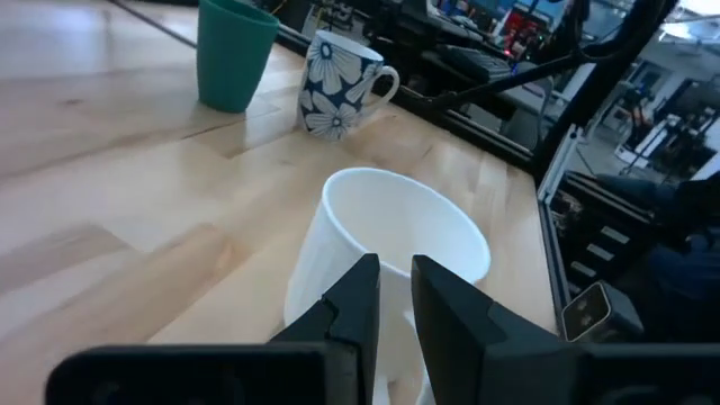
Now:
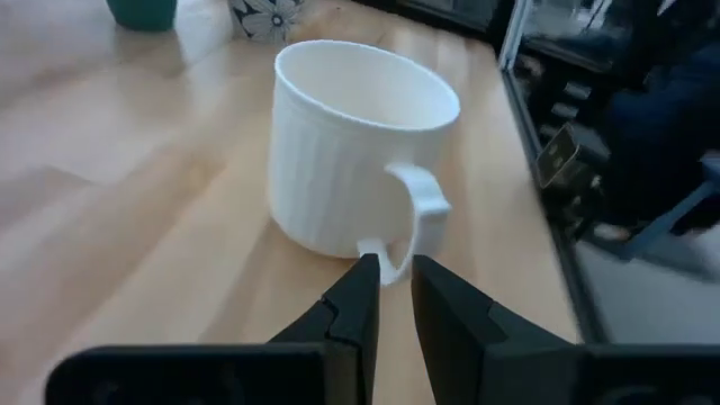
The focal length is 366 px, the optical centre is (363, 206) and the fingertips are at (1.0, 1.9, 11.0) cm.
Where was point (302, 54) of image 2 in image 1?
[348, 182]
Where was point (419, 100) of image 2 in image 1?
[450, 242]
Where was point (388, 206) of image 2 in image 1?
[398, 347]
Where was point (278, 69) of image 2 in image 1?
[324, 195]
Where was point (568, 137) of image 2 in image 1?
[600, 296]
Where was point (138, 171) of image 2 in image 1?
[174, 244]
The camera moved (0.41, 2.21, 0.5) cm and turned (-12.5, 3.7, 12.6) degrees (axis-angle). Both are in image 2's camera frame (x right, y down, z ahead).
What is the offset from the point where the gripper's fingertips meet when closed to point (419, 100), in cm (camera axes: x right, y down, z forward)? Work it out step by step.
In image 1: (450, 242)
Lens distortion: small
Without the rotation = (450, 242) rotated by (12.5, -3.7, -12.6) degrees = (423, 145)
Disparity in y = 145 − 100 = 45 px
Pixels from centre = 145 − 206 = -61 px
Depth = (focal length × move down − pixels from centre × move ahead) ÷ disparity = (366 × 2.21 − (-61) × 0.5) ÷ 45 = (808.86 − (-30.5)) ÷ 45 = 839.36 ÷ 45 = 18.7 cm
Right of the camera = (x − centre x) × depth ÷ focal length = (419 − 363) × 18.7 ÷ 366 = 2.9 cm
Down from the camera = (y − centre y) × depth ÷ focal length = (100 − 206) × 18.7 ÷ 366 = -5.4 cm
From the fingertips = (right, down, depth) − fingertips = (2.9, -5.4, 18.7) − (1.0, 1.9, 11.0) = (1.9, -7.3, 7.7) cm
If I closed now, would that point be between the fingertips? no
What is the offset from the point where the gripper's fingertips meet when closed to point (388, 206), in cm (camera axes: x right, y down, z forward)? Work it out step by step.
In image 1: (398, 347)
Lens distortion: small
Without the rotation = (398, 347) rotated by (12.5, -3.7, -12.6) degrees = (393, 254)
Disparity in y = 254 − 206 = 48 px
Pixels from centre = 254 − 206 = 48 px
Depth = (focal length × move down − pixels from centre × move ahead) ÷ disparity = (366 × 2.21 − 48 × 0.5) ÷ 48 = (808.86 − 24) ÷ 48 = 784.86 ÷ 48 = 16.4 cm
Right of the camera = (x − centre x) × depth ÷ focal length = (388 − 363) × 16.4 ÷ 366 = 1.1 cm
Down from the camera = (y − centre y) × depth ÷ focal length = (206 − 206) × 16.4 ÷ 366 = 0.0 cm
From the fingertips = (right, down, depth) − fingertips = (1.1, 0.0, 16.4) − (1.0, 1.9, 11.0) = (0.1, -1.9, 5.4) cm
If I closed now, would that point be between the fingertips? no
